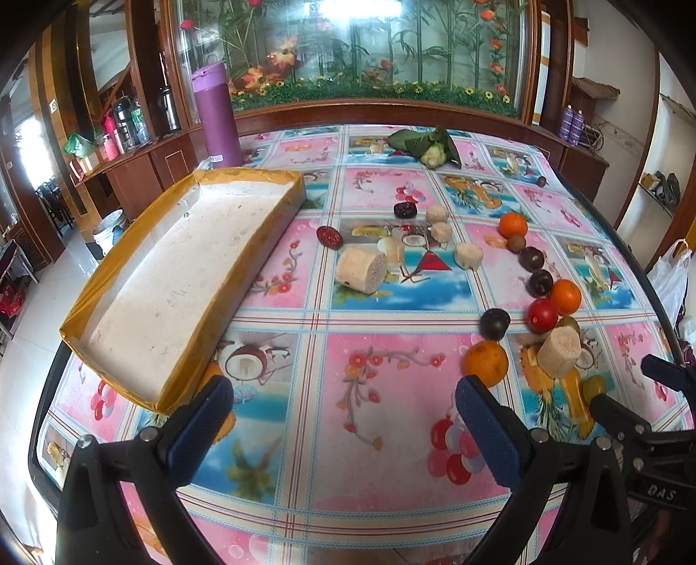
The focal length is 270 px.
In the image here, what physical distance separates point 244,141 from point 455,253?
0.550 meters

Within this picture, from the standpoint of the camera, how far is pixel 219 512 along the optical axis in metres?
0.111

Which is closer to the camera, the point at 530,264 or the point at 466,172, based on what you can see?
the point at 530,264

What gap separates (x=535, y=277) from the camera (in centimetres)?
20.3

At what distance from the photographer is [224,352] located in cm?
19.1

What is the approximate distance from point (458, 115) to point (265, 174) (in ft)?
3.825

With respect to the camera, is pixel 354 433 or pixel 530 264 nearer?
pixel 354 433

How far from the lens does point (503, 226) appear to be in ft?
0.844

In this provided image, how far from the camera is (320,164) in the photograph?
0.406 meters

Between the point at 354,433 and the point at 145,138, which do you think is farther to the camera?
the point at 145,138

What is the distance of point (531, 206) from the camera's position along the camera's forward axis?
32.0 cm

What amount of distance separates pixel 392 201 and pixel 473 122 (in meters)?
1.148

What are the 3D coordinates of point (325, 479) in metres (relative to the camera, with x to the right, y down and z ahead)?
(-0.011, 0.105, 0.131)

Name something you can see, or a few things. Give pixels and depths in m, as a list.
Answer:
- tray (174, 278): 0.246 m

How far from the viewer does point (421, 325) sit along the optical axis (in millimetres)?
200

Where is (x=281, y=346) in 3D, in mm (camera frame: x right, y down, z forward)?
(-46, 35, 193)

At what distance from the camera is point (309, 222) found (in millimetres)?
291

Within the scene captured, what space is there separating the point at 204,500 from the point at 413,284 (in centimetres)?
23.2
